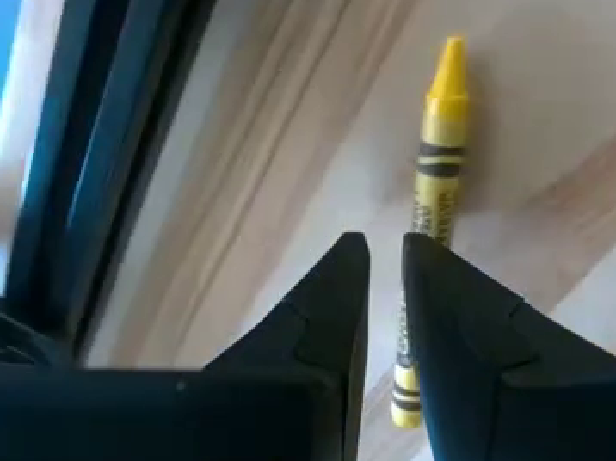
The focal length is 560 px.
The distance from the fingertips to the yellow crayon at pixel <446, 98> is 3.3 centimetres.
